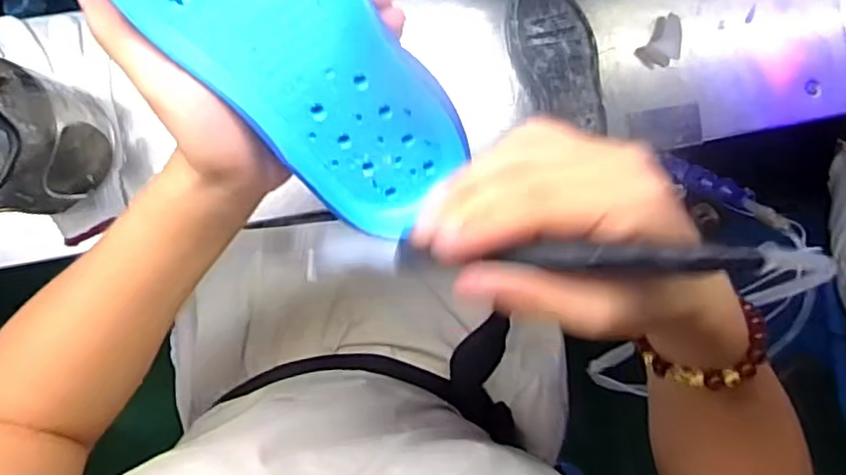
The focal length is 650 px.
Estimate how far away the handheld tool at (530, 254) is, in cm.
23.1
